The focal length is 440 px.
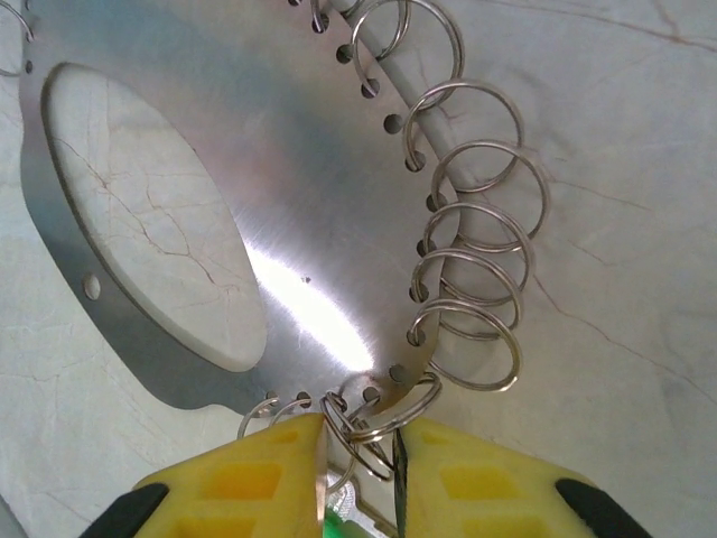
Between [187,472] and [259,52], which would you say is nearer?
[187,472]

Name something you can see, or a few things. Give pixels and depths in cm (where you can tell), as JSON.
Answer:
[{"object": "green-headed key", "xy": [336, 527]}, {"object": "flat silvery metal plate", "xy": [281, 202], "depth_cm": 10.6}]

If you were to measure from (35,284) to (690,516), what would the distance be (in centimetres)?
20.0

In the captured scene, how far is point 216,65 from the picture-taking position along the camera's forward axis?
0.11 metres

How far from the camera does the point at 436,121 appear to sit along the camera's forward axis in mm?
93

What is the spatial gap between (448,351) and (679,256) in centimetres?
4.6

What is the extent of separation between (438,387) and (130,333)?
100mm

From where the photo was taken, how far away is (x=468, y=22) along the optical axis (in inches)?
3.46

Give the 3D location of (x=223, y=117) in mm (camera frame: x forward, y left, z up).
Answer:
(111, 33, 39)

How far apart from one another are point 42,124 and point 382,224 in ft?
0.42

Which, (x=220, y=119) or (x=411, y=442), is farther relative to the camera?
(x=220, y=119)

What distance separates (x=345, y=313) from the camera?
10.3cm

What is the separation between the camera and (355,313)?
0.335ft

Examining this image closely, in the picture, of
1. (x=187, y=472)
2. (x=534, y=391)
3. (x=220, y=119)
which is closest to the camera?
(x=187, y=472)

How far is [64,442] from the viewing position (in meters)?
0.16

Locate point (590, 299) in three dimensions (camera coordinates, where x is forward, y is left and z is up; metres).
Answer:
(0.084, -0.046, -0.006)

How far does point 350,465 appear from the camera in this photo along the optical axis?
0.11 metres

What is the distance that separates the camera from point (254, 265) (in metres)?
0.11
